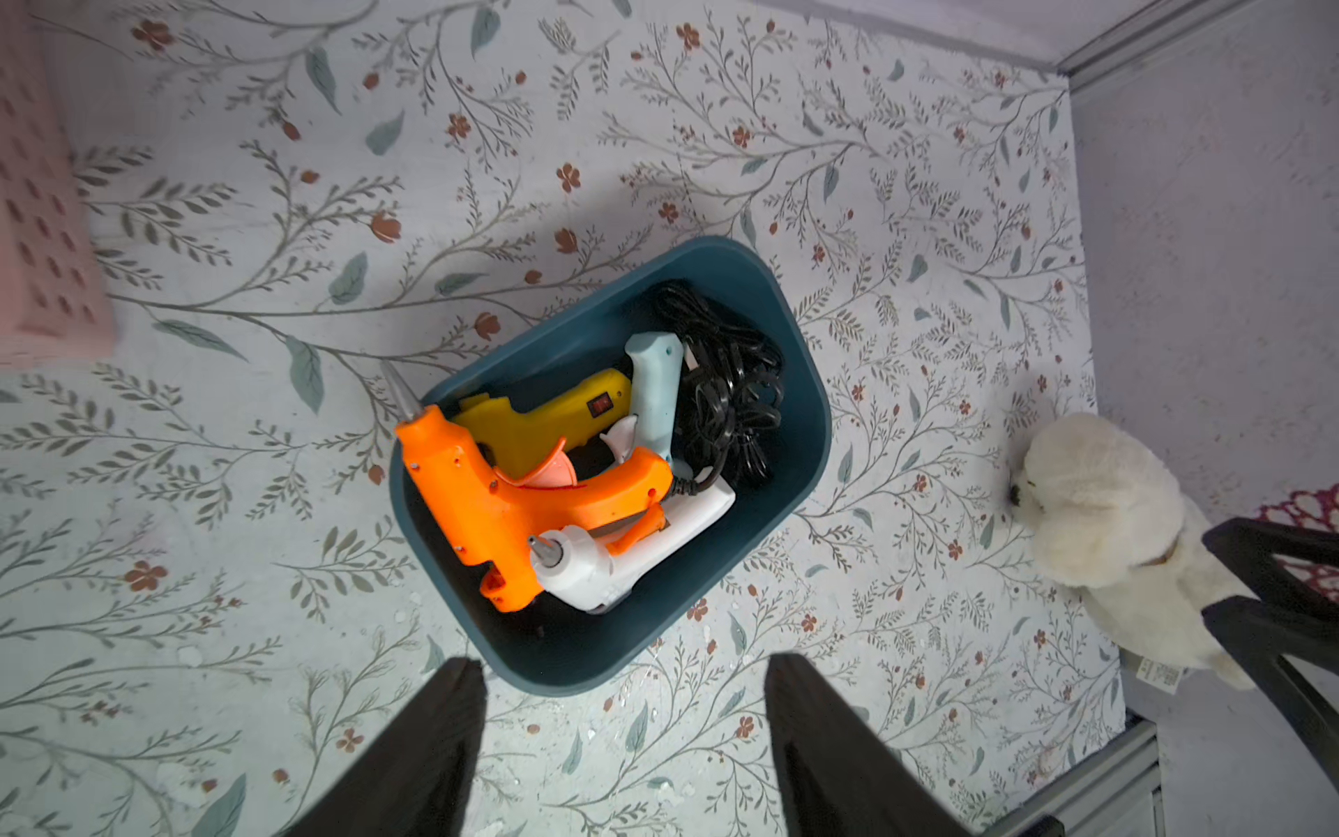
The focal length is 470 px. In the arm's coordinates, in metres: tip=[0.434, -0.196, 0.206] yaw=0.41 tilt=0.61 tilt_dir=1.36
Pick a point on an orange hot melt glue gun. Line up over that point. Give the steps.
Orange hot melt glue gun: pixel (506, 499)
Spot straight below the gripper: (532, 539)
Gap right in the picture ~ -0.010 m
Gap up in the picture ~ 0.017 m
Picture right, in the arm's axes = (cos(yaw), sin(yaw)) = (cos(0.41), sin(0.41)) = (0.917, 0.399)
Picture up, in the arm's axes = (-sin(yaw), cos(yaw)) = (-0.399, 0.917)
Move = gap right * picture right + gap up * picture up = -0.010 * (0.917, 0.399) + 0.017 * (-0.399, 0.917) = (-0.016, 0.012) m
Target = tip + move = (0.434, -0.196) + (-0.016, 0.012) = (0.418, -0.184) m
Length of the move = sqrt((-0.016)**2 + 0.012**2) = 0.02000 m
Already lined up (within 0.02 m)? 0.02000 >= 0.02, so no
